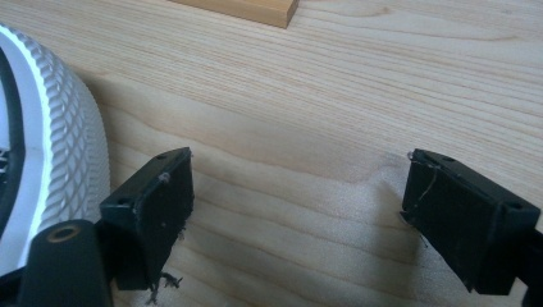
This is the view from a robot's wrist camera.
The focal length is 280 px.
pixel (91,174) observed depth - 8.5 cm
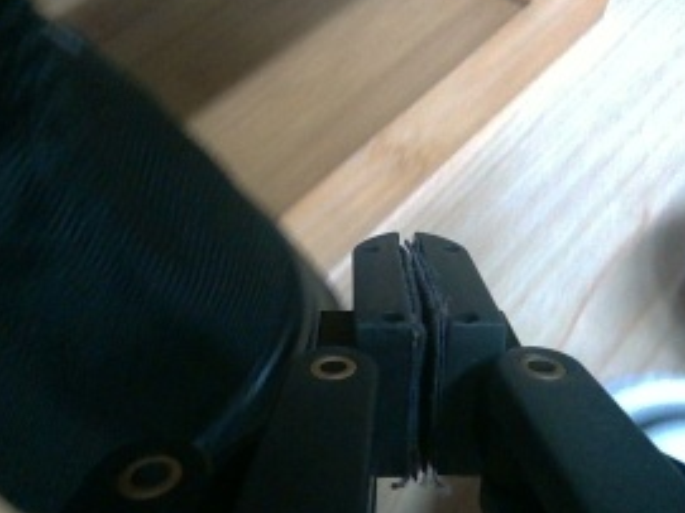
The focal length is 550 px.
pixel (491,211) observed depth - 17.6 cm
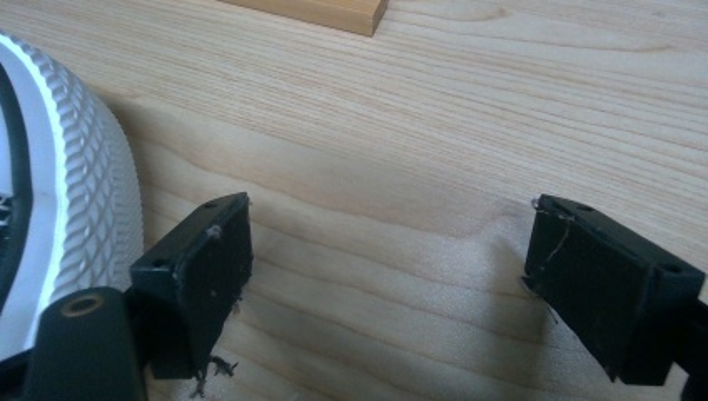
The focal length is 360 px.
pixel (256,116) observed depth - 12.9 cm
